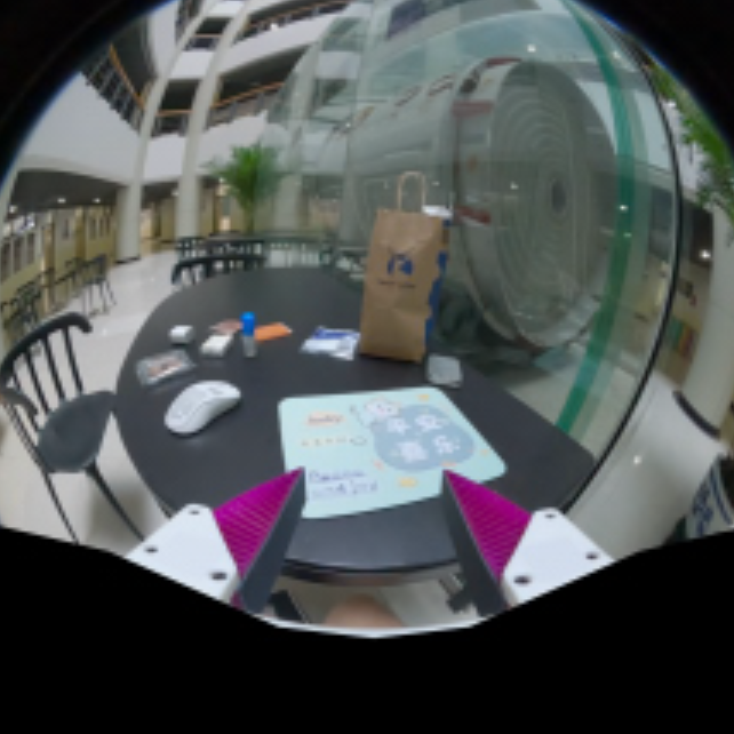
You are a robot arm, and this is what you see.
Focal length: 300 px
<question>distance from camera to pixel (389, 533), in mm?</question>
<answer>It's roughly 254 mm from the lens.</answer>
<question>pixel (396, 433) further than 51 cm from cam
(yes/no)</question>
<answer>no</answer>
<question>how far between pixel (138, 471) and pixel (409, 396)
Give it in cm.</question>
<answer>Somewhere around 41 cm.</answer>
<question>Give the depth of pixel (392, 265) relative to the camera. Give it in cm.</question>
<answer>Somewhere near 51 cm.</answer>
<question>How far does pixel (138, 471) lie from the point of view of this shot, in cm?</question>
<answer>Looks like 26 cm.</answer>
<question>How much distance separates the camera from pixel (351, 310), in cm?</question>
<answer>It's 86 cm away.</answer>
